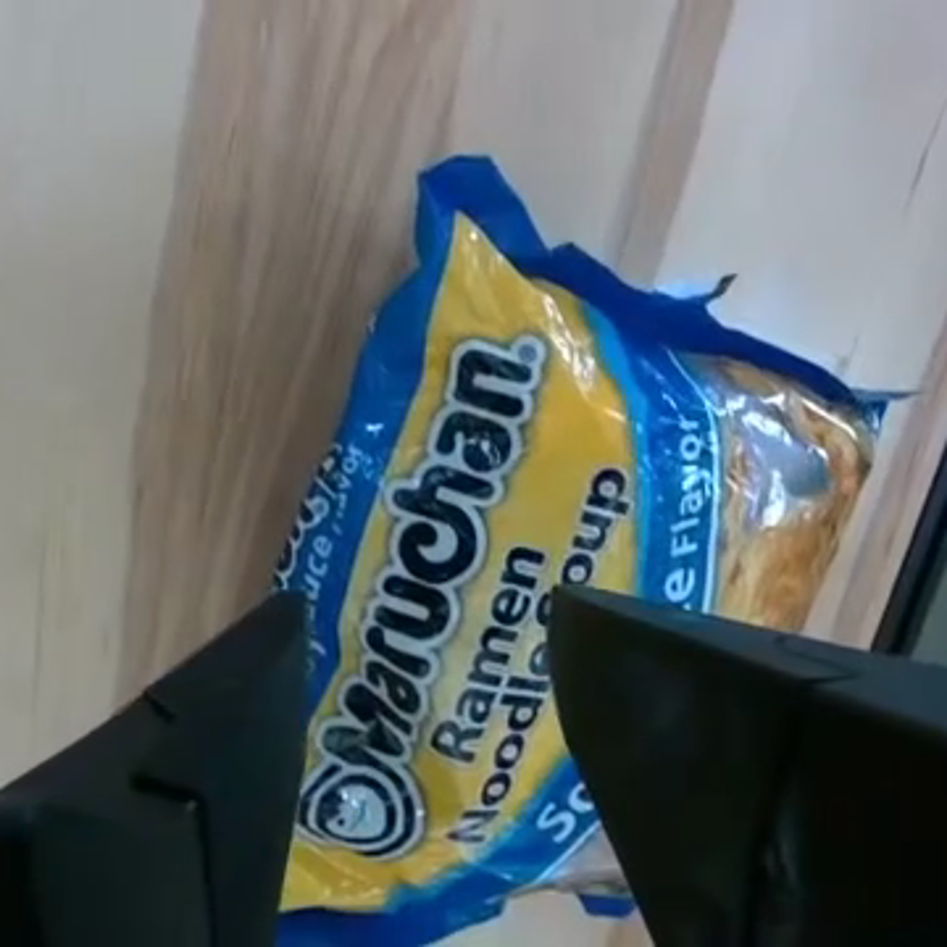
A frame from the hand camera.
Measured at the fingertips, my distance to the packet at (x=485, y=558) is 1.2 inches.
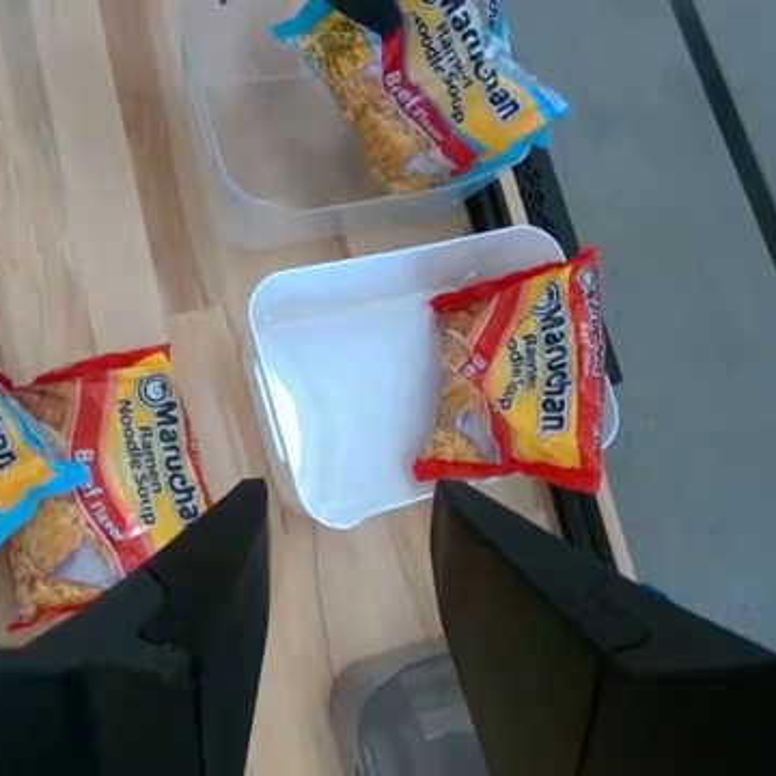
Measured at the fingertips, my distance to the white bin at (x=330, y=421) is 13.0 inches.
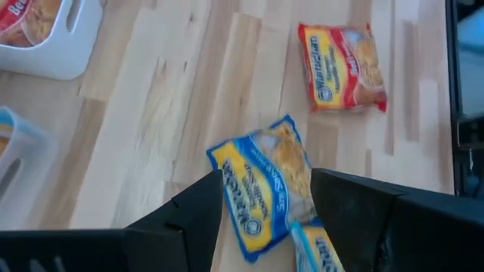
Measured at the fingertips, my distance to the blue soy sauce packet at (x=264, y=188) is 7.0 inches.
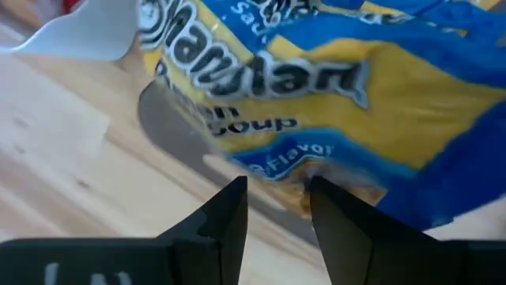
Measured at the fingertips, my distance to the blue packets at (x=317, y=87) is 2.0 inches.
